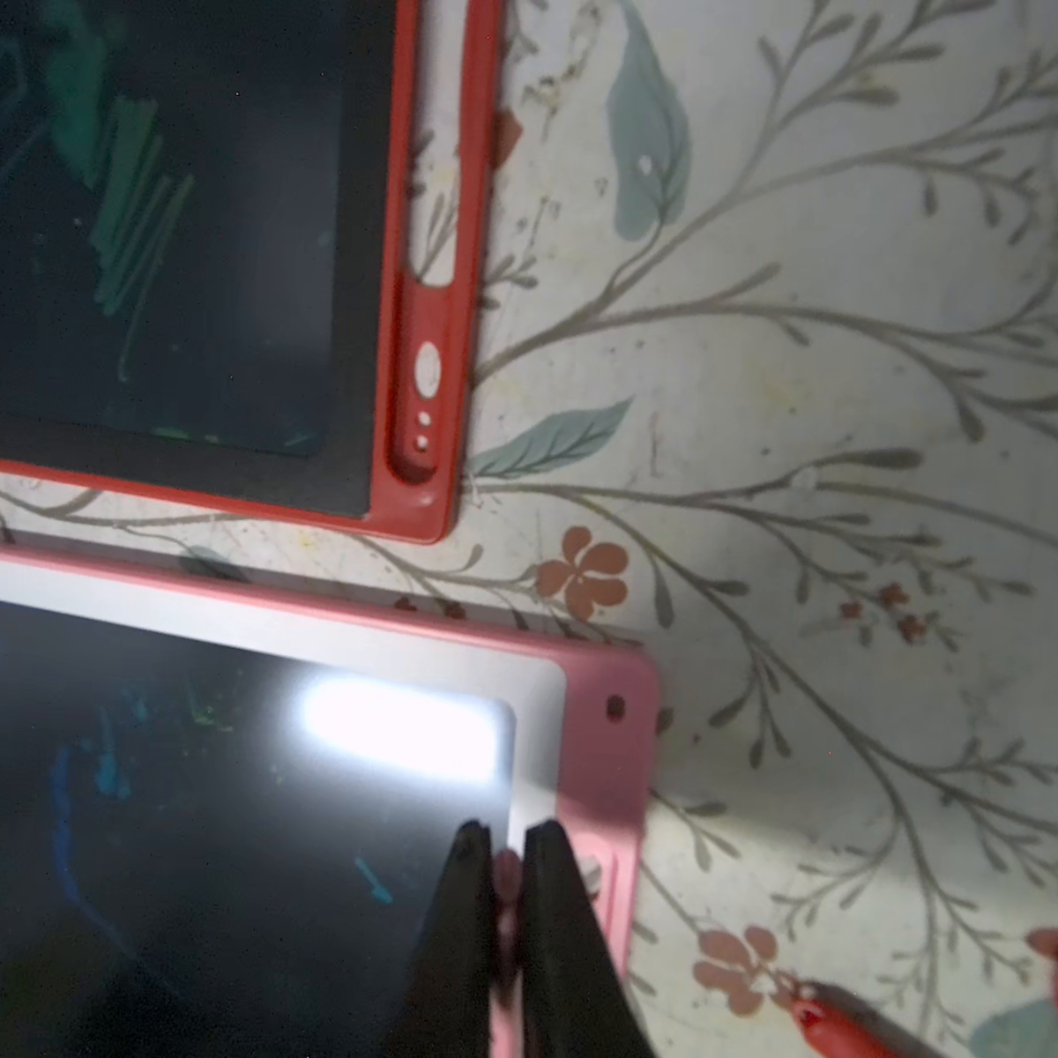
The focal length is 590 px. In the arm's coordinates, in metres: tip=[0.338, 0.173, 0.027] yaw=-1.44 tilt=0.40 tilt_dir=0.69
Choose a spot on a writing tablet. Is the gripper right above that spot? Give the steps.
Writing tablet: pixel (53, 222)
Going straight down, the gripper lands at: (538, 808)
Offset right in the picture ≈ -0.096 m
Offset up in the picture ≈ 0.100 m
Picture right, in the arm's axes = (cos(yaw), sin(yaw)) = (cos(-1.44), sin(-1.44)) = (0.130, -0.991)
Picture up, in the arm's axes = (-sin(yaw), cos(yaw)) = (0.991, 0.130)
Move = offset right × picture right + offset up × picture up = -0.096 × (0.130, -0.991) + 0.100 × (0.991, 0.130) = (0.087, 0.108) m
New position = tip + move = (0.338, 0.173) + (0.087, 0.108) = (0.425, 0.281) m
Length of the move = √(0.087² + 0.108²) = 0.139 m
Lined up (within 0.02 m)? 0.139 ≥ 0.02, so no
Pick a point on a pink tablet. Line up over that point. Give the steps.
Pink tablet: pixel (82, 802)
Going straight down, the gripper lands at: (538, 808)
Offset right in the picture ≈ -0.106 m
Offset up in the picture ≈ -0.015 m
Picture right, in the arm's axes = (cos(yaw), sin(yaw)) = (cos(-1.44), sin(-1.44)) = (0.130, -0.991)
Picture up, in the arm's axes = (-sin(yaw), cos(yaw)) = (0.991, 0.130)
Move = offset right × picture right + offset up × picture up = -0.106 × (0.130, -0.991) + (-0.015) × (0.991, 0.130) = (-0.029, 0.103) m
New position = tip + move = (0.338, 0.173) + (-0.029, 0.103) = (0.309, 0.276) m
Length of the move = √((-0.029)² + 0.103²) = 0.107 m
Lined up before moving (within 0.02 m)? 0.107 ≥ 0.02, so no
